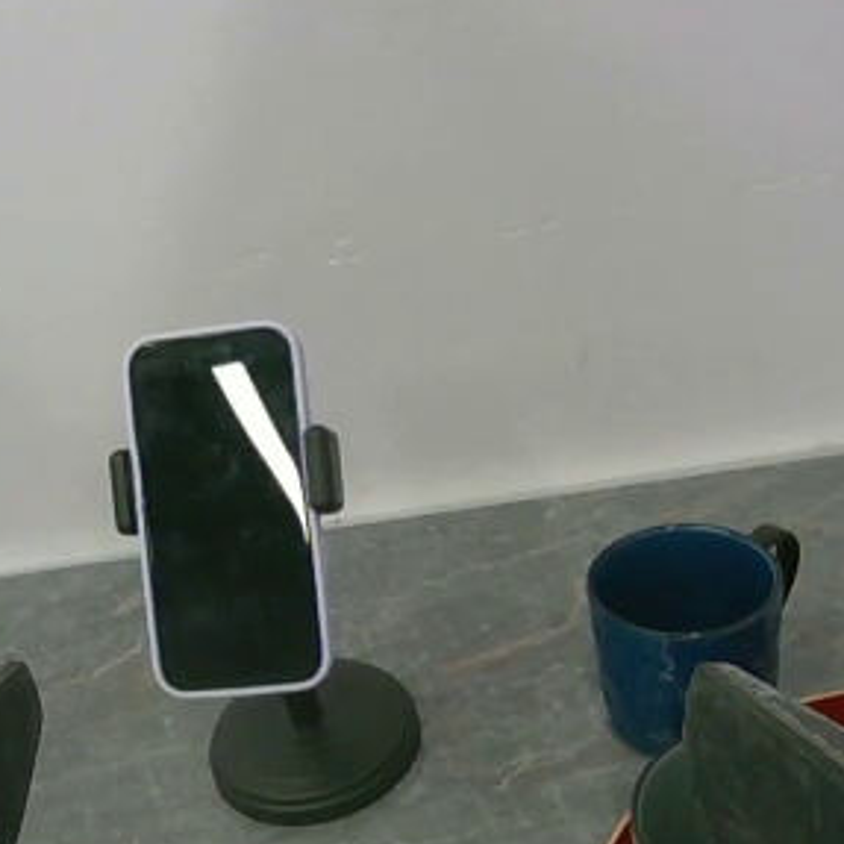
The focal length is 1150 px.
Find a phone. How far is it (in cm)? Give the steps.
Position in the image: (216, 395)
Opposite edges: (209, 331), (244, 691)
Size in pixels = √((244 - 209)² + (691 - 331)²) = 362 px
Actual size ≈ 14.6 cm
Distance = focal length · actual size / size in pixels = 1150 · 14.6 / 362 = 46.4 cm
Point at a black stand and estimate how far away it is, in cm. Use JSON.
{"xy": [301, 760], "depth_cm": 58.2}
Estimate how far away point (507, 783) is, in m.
0.564
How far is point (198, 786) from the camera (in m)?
0.603
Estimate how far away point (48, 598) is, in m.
0.785
